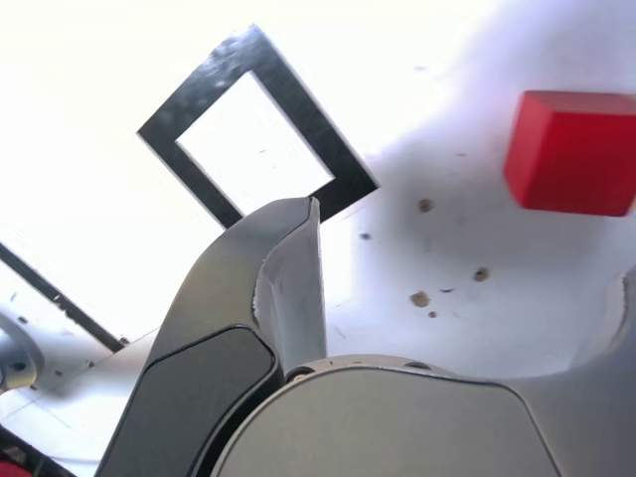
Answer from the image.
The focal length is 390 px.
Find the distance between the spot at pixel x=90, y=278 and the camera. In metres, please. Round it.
~0.30 metres
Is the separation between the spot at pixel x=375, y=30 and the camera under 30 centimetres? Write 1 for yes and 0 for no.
1
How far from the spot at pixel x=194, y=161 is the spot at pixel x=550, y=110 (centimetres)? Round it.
~18 centimetres
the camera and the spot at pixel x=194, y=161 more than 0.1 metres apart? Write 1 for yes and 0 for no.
1
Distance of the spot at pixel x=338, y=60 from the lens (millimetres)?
~181 millimetres
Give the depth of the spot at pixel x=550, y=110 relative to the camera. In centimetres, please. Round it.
~14 centimetres
